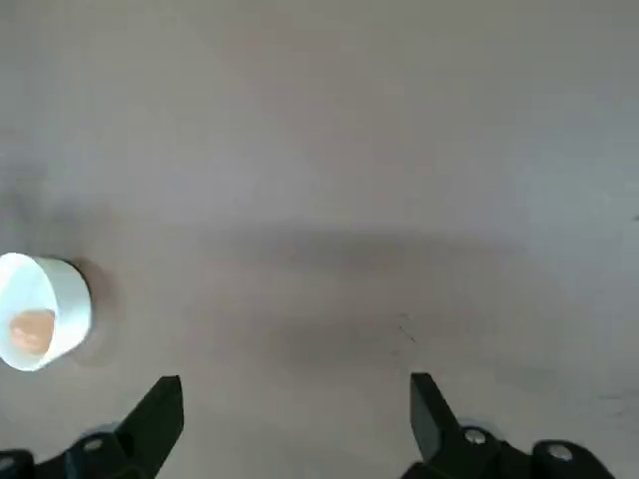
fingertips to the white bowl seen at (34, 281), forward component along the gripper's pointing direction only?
Estimated 25.9 centimeters.
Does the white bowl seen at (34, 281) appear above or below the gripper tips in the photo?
In the photo, the white bowl seen at (34, 281) is above the gripper tips.
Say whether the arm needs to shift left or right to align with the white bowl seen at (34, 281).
Left for the white bowl seen at (34, 281).
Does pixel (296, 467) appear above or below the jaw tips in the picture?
In the picture, pixel (296, 467) is below the jaw tips.
